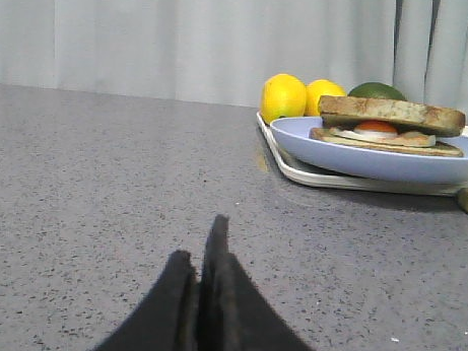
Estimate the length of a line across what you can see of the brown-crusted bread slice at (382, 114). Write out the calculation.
True size ≈ 13.9 cm
Edges: (318, 108), (465, 122)
Apparent size = √((465 - 318)² + (122 - 108)²) = 148 px
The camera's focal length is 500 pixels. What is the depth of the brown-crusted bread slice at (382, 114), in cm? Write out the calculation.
Depth = focal length · true size / apparent size = 500 · 13.9 / 148 = 47.0 cm
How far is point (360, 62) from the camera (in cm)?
76.7
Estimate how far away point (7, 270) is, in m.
0.297
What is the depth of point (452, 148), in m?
0.516
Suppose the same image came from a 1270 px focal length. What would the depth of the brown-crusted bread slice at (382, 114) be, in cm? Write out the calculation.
Depth = focal length · true size / apparent size = 1270 · 13.9 / 148 = 119.3 cm
